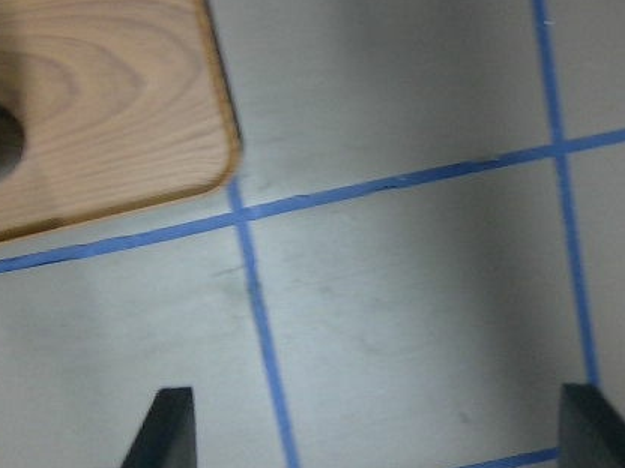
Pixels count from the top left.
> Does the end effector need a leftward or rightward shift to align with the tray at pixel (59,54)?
Pretty sure it's left.
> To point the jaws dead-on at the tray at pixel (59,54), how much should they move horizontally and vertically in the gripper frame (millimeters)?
Move 202 mm to the left and 98 mm up.
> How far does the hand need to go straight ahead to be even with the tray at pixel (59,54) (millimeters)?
356 mm in the pointing direction.
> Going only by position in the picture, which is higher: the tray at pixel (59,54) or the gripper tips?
In the picture, the tray at pixel (59,54) appears higher than the gripper tips.
